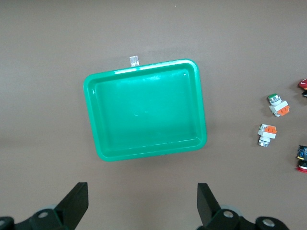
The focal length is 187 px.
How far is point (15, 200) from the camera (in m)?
0.644
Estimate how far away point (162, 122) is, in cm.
56.9
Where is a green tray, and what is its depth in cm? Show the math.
Location: (144, 110)
Opposite edges: (88, 113), (202, 98)
Size in the image = sqrt((202 - 88)^2 + (113 - 98)^2) = 115 px
Actual size: about 33.4 cm
Distance from the camera = focal length * actual size / size in the image = 187 * 33.4 / 115 = 54.3 cm
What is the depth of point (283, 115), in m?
0.552
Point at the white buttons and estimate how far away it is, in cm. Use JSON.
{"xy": [267, 134], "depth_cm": 54.8}
